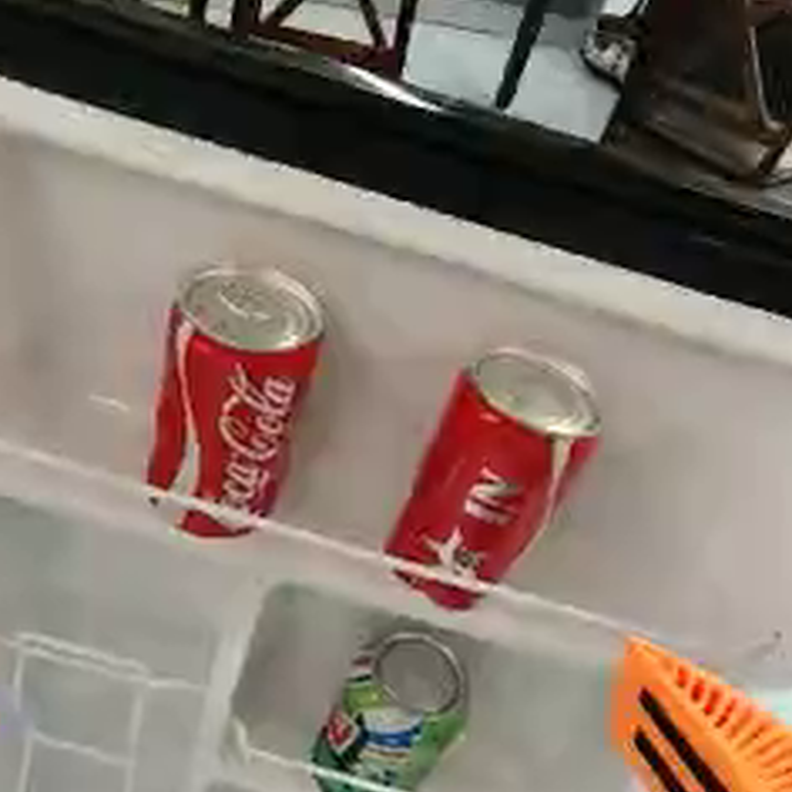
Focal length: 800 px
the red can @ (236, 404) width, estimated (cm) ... 5.2
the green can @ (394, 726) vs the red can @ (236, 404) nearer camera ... red can
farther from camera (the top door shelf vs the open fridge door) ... top door shelf
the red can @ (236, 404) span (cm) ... 10.8
